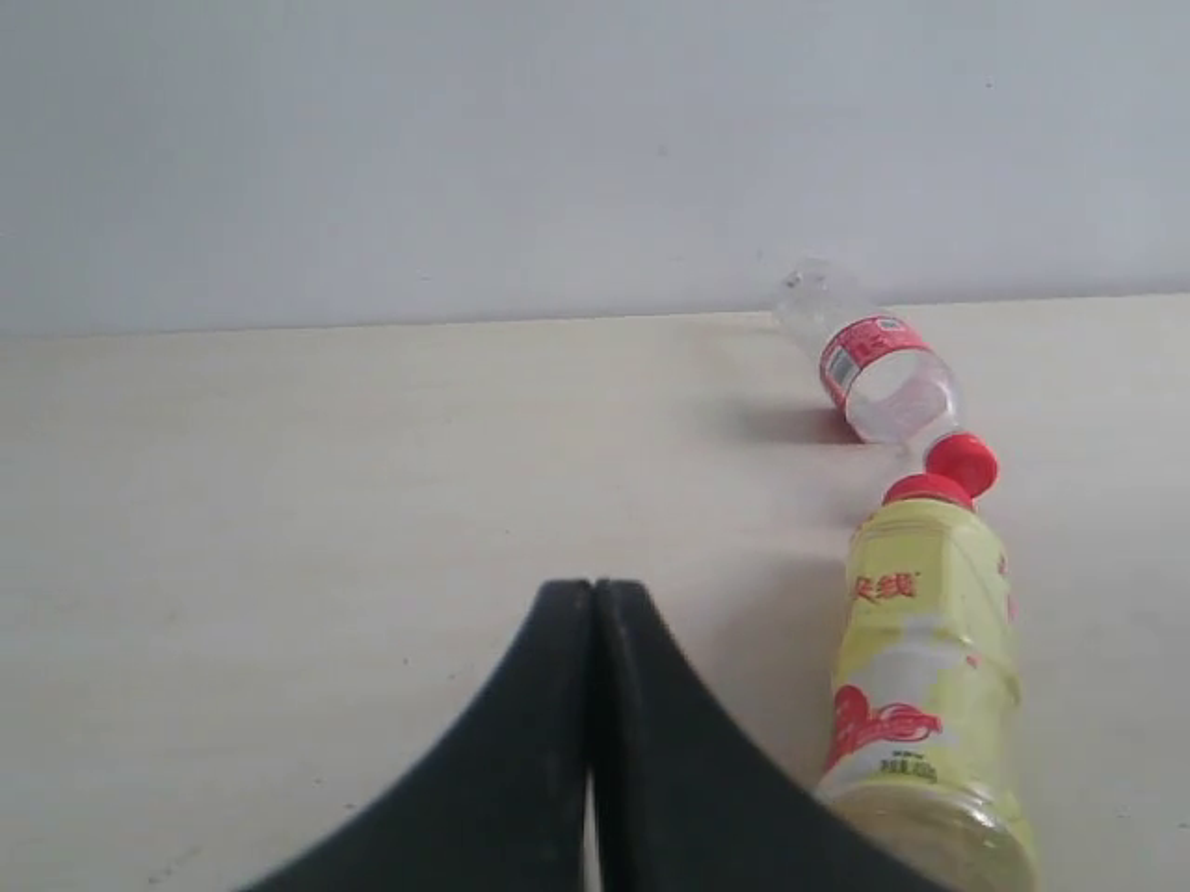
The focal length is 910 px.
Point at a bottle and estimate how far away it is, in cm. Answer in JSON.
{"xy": [926, 686], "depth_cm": 29.7}
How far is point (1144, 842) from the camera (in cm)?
31.5
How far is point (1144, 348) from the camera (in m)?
0.657
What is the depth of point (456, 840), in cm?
6.3
